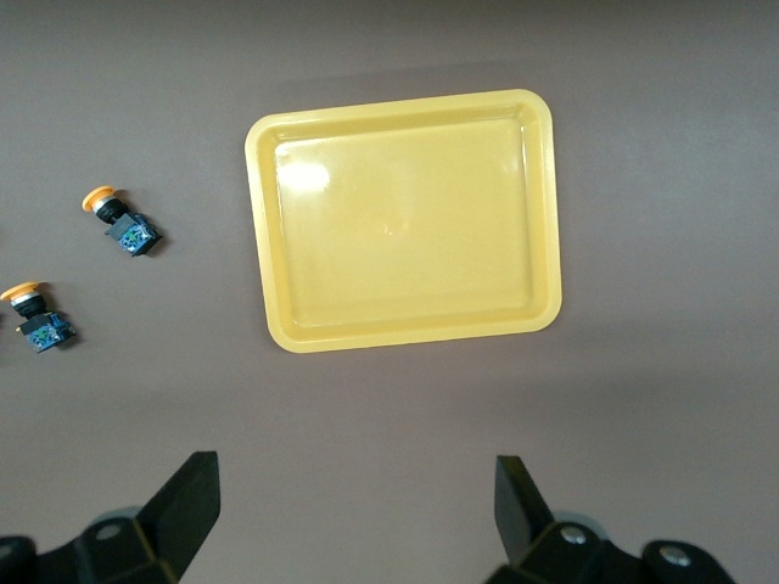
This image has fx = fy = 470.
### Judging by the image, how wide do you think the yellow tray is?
Somewhere near 0.332 m.

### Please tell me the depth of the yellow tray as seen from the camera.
About 0.544 m from the camera.

